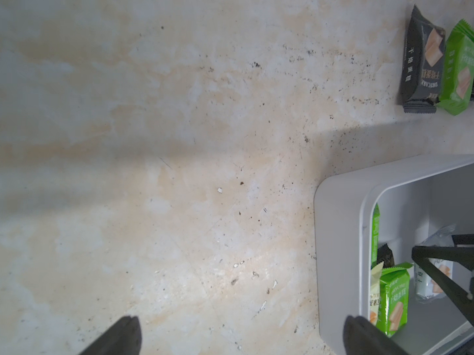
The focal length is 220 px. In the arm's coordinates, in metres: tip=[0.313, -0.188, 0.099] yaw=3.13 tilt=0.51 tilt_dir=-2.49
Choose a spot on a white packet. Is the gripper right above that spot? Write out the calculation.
White packet: pixel (429, 292)
Going straight down, the gripper lands at: (187, 242)
Offset right in the picture ≈ 0.276 m
Offset up in the picture ≈ -0.089 m
Picture right, in the arm's axes = (cos(yaw), sin(yaw)) = (cos(3.13), sin(3.13)) = (-1.000, 0.012)
Picture up, in the arm's axes = (-sin(yaw), cos(yaw)) = (-0.012, -1.000)
Move = offset right * picture right + offset up * picture up = 0.276 * (-1.000, 0.012) + (-0.089) * (-0.012, -1.000) = (-0.275, 0.092) m
Target = tip + move = (0.313, -0.188) + (-0.275, 0.092) = (0.038, -0.096) m
Length of the move = sqrt((-0.275)^2 + 0.092^2) = 0.290 m
Lined up (within 0.02 m)? 0.290 >= 0.02, so no
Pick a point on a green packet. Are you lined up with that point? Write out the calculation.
Green packet: pixel (463, 42)
Going straight down, the gripper lands at: (187, 242)
Offset right in the picture ≈ 0.299 m
Offset up in the picture ≈ 0.173 m
Picture right, in the arm's axes = (cos(yaw), sin(yaw)) = (cos(3.13), sin(3.13)) = (-1.000, 0.012)
Picture up, in the arm's axes = (-sin(yaw), cos(yaw)) = (-0.012, -1.000)
Move = offset right * picture right + offset up * picture up = 0.299 * (-1.000, 0.012) + 0.173 * (-0.012, -1.000) = (-0.301, -0.169) m
Target = tip + move = (0.313, -0.188) + (-0.301, -0.169) = (0.012, -0.357) m
Length of the move = sqrt((-0.301)^2 + (-0.169)^2) = 0.345 m
Lined up (within 0.02 m)? 0.345 >= 0.02, so no
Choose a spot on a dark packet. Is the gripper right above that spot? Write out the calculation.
Dark packet: pixel (424, 48)
Going straight down, the gripper lands at: (187, 242)
Offset right in the picture ≈ 0.232 m
Offset up in the picture ≈ 0.158 m
Picture right, in the arm's axes = (cos(yaw), sin(yaw)) = (cos(3.13), sin(3.13)) = (-1.000, 0.012)
Picture up, in the arm's axes = (-sin(yaw), cos(yaw)) = (-0.012, -1.000)
Move = offset right * picture right + offset up * picture up = 0.232 * (-1.000, 0.012) + 0.158 * (-0.012, -1.000) = (-0.234, -0.155) m
Target = tip + move = (0.313, -0.188) + (-0.234, -0.155) = (0.079, -0.343) m
Length of the move = sqrt((-0.234)^2 + (-0.155)^2) = 0.281 m
Lined up (within 0.02 m)? 0.281 >= 0.02, so no
